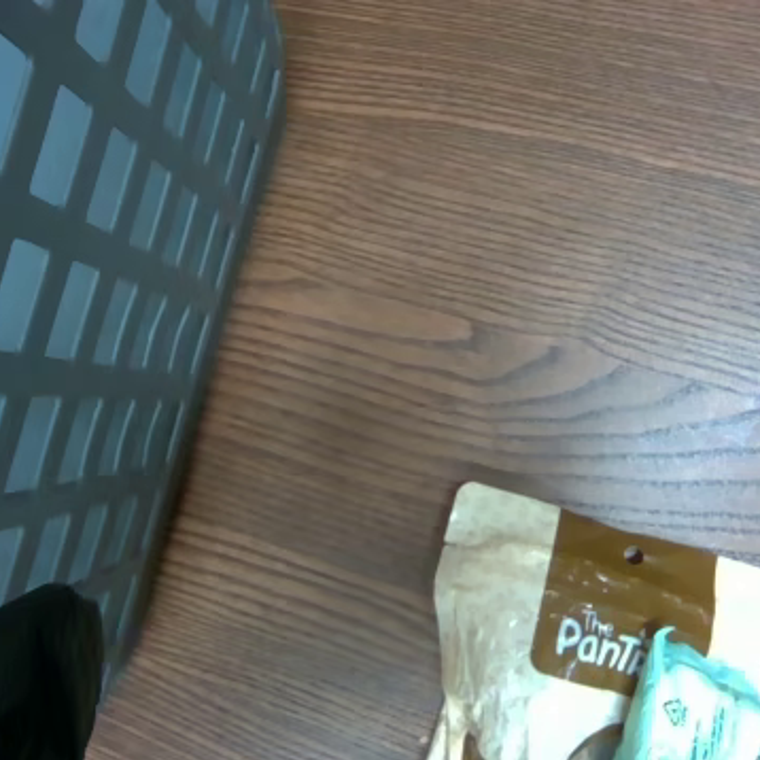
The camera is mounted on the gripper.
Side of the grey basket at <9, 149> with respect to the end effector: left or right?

The answer is left.

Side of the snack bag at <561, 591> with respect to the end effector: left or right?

The answer is right.

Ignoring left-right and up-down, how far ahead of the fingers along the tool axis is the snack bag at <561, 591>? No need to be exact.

Close to 14 centimeters.

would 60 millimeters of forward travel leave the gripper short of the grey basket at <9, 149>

yep

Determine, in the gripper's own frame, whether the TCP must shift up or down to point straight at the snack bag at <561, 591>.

In the gripper's frame, the vertical direction toward the snack bag at <561, 591> is down.

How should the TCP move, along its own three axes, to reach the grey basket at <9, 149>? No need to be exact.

You'd move 9 centimeters left, 5 centimeters up and 8 centimeters forward.

